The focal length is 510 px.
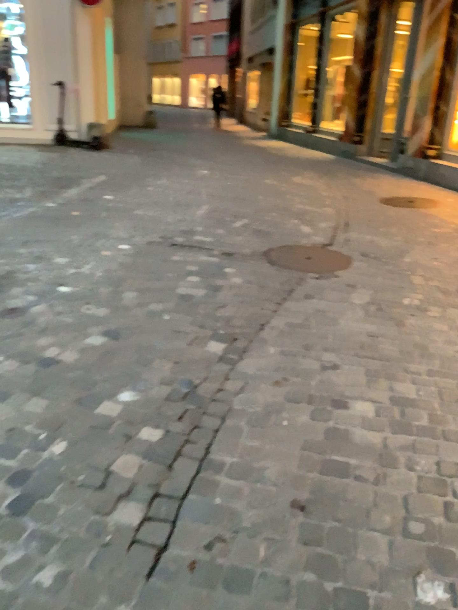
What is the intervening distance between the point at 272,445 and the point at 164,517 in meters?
0.52

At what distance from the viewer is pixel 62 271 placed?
3633mm

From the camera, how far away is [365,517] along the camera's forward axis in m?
1.62

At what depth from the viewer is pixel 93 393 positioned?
2225 mm

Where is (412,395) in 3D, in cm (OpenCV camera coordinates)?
(84, 44, 231)

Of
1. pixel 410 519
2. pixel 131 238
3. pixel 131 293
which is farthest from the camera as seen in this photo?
pixel 131 238

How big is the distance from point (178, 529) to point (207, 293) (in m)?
1.97

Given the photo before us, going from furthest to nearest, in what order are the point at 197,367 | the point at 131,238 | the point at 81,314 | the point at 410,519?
the point at 131,238, the point at 81,314, the point at 197,367, the point at 410,519

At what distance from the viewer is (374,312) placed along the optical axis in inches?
127

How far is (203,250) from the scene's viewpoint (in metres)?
4.29

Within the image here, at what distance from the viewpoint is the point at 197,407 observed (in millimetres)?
2193

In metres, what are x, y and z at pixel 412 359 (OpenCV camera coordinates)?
(0.95, 0.32, 2.62)

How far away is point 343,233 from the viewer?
197 inches

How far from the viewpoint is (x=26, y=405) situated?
2119mm

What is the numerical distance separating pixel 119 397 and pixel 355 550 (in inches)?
45.1

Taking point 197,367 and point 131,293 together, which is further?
point 131,293

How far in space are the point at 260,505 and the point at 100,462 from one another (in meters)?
0.59

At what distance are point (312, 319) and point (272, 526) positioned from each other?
1.66m

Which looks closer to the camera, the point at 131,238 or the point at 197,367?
the point at 197,367

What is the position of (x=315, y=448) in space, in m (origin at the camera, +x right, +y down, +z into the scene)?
(0.33, 0.58, 1.96)

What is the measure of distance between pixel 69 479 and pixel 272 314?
5.56ft

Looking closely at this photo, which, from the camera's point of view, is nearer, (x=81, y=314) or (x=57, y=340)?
(x=57, y=340)

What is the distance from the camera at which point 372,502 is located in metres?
1.68
